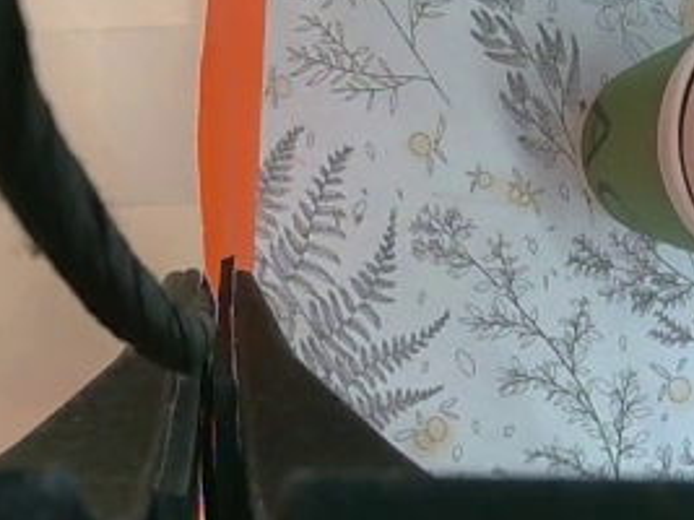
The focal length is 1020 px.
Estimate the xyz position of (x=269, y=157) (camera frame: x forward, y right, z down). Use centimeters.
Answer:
(37.9, -2.9, -3.9)

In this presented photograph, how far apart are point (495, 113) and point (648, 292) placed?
8.9cm

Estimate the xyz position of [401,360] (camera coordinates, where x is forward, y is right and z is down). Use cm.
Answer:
(39.2, 1.9, 3.7)

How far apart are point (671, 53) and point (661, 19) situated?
0.082m

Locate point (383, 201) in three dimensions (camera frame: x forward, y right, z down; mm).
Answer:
(387, 13, -22)

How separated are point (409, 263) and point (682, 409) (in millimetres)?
118

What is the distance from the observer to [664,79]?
30.9 cm

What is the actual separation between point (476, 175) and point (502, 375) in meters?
0.076

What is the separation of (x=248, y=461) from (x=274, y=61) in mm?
307

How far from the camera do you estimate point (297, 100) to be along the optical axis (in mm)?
379

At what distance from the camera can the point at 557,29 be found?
39.2 cm

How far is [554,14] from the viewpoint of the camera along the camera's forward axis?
392 millimetres

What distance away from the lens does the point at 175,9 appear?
0.370m

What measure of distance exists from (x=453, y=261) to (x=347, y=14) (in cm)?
10.1

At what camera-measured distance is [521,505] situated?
36mm

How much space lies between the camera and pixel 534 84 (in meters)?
0.392

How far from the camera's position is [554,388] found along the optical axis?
40.2 cm

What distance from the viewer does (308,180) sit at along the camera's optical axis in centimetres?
38.2
